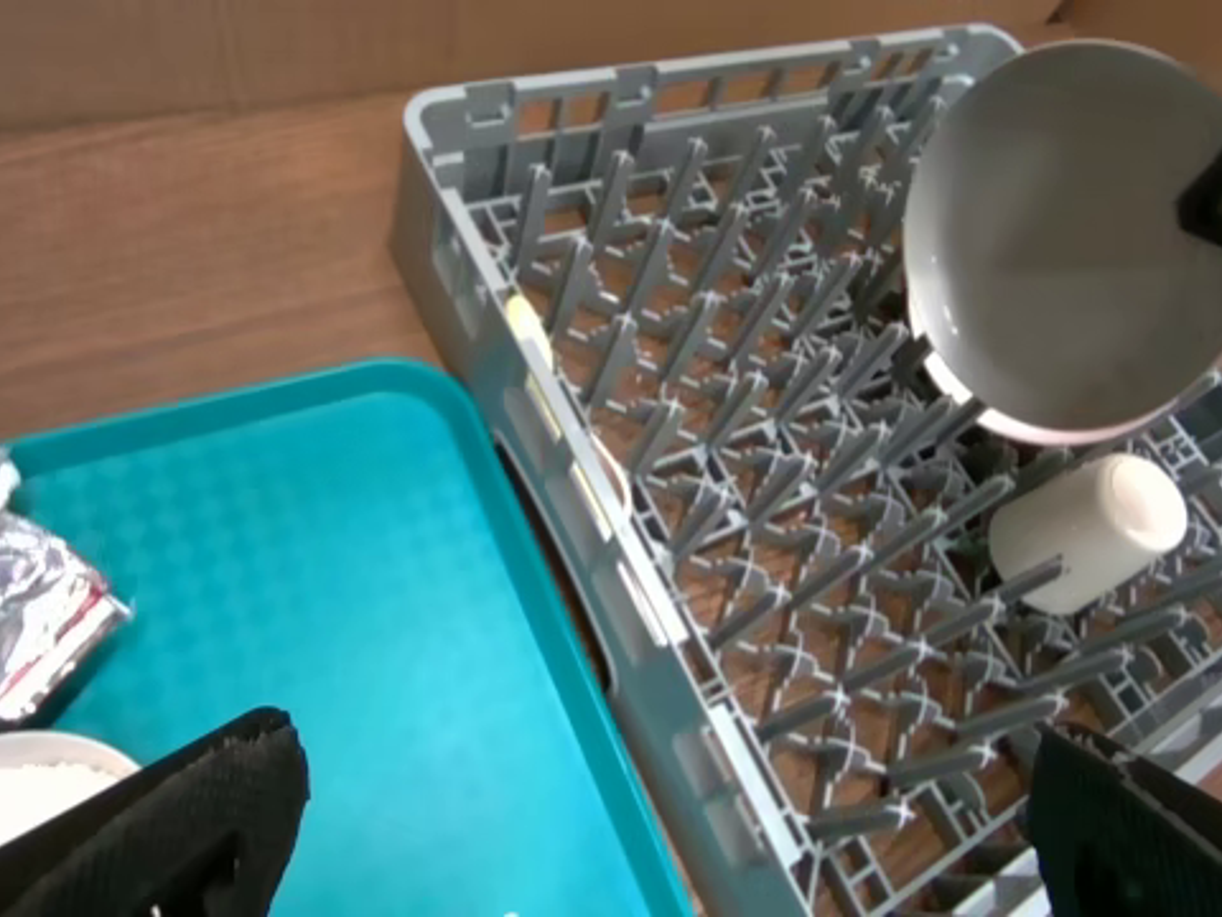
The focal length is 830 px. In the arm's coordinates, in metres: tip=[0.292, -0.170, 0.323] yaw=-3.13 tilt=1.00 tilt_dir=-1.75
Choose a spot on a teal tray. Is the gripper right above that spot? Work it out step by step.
Teal tray: pixel (291, 510)
Where the gripper would land: (454, 876)
Error right in the image ≈ -0.104 m
Error up in the image ≈ 0.166 m
Image right, in the arm's axes = (cos(yaw), sin(yaw)) = (cos(-3.13), sin(-3.13)) = (-1.000, -0.012)
Image up, in the arm's axes = (-sin(yaw), cos(yaw)) = (0.012, -1.000)
Move = error right * image right + error up * image up = -0.104 * (-1.000, -0.012) + 0.166 * (0.012, -1.000) = (0.106, -0.165) m
Goal = tip + move = (0.292, -0.170) + (0.106, -0.165) = (0.398, -0.335) m
Distance to move = sqrt(0.106^2 + (-0.165)^2) = 0.196 m
Lined up (within 0.02 m)? 0.196 >= 0.02, so no
